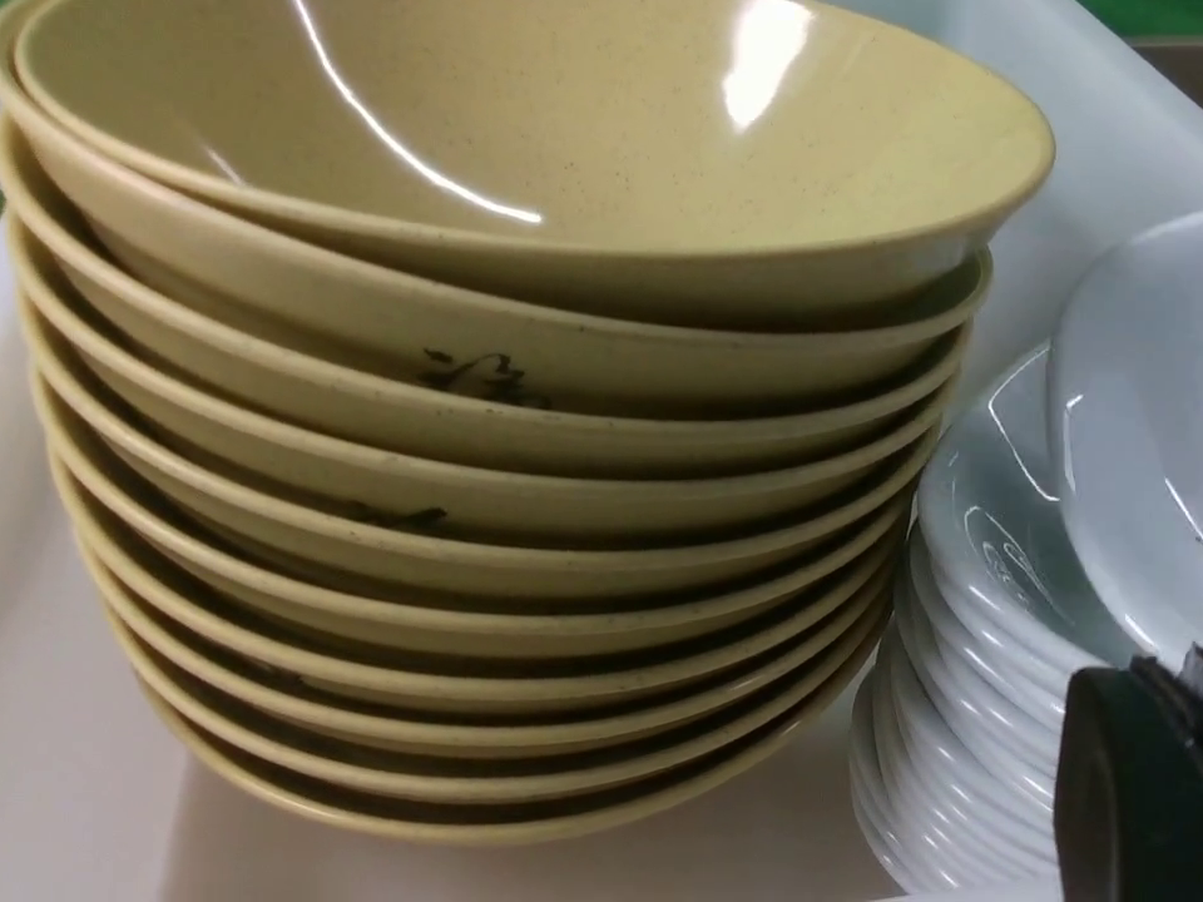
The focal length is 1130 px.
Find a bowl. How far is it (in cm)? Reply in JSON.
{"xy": [770, 160], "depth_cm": 33.8}
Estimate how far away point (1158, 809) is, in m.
0.090
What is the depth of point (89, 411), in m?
0.211
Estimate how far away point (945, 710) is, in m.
0.263
